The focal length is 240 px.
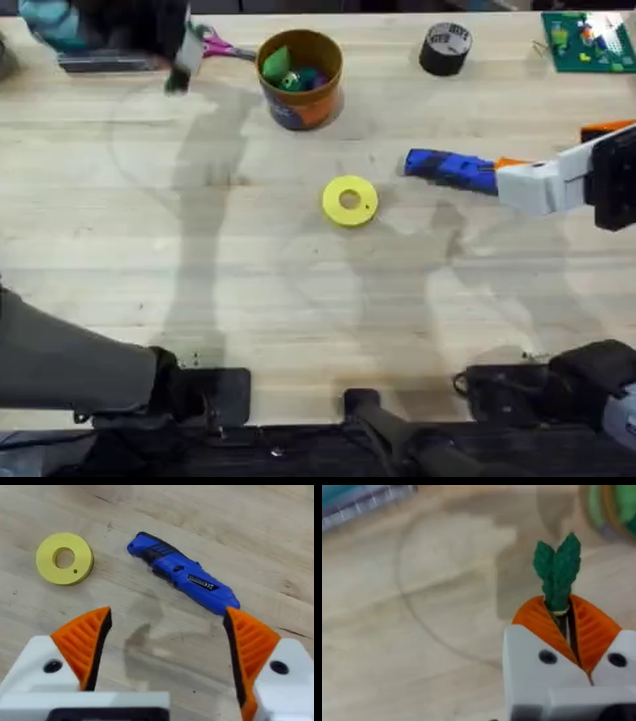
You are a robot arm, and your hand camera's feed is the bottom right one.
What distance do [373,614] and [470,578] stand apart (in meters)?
0.17

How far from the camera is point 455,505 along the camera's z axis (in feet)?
1.15

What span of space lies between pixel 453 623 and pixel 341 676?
21.0 centimetres

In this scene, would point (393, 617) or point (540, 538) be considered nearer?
point (540, 538)

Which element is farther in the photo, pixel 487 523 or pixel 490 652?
pixel 490 652

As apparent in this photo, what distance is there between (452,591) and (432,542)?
0.256 feet

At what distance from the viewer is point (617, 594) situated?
344 mm

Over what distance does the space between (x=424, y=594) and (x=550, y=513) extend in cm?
22.4

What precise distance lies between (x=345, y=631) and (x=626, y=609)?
44.5cm

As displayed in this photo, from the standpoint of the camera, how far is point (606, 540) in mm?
335

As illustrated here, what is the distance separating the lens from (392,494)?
0.34 metres

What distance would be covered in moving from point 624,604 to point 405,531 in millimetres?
347

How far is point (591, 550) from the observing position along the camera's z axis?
33.9 cm

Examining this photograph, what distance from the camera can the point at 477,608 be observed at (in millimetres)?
372

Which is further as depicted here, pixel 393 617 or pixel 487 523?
pixel 393 617

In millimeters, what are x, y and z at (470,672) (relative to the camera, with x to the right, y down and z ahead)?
(-14, 112, 386)

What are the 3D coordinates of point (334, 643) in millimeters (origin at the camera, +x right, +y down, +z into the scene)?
(-234, 67, 408)

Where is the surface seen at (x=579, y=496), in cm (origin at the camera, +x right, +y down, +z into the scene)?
(14.2, -15.1, 32.9)

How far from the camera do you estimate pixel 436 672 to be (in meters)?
0.39

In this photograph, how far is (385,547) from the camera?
0.38 metres

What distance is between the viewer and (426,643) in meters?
0.39
